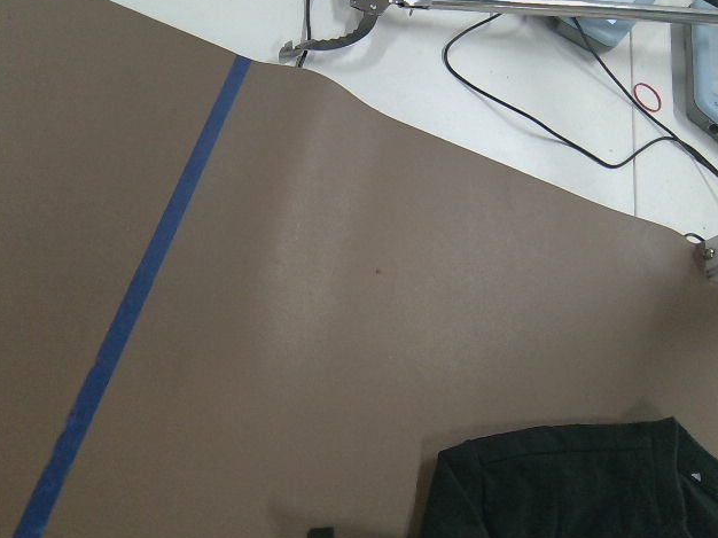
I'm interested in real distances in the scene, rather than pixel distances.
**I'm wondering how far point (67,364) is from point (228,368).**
7.4 centimeters

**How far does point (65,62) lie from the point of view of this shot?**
30.7 centimeters

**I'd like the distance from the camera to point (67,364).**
24.8 centimeters

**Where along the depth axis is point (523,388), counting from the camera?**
31.9 centimeters

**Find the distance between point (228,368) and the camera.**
27.0 centimeters

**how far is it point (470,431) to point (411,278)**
9.5 centimeters

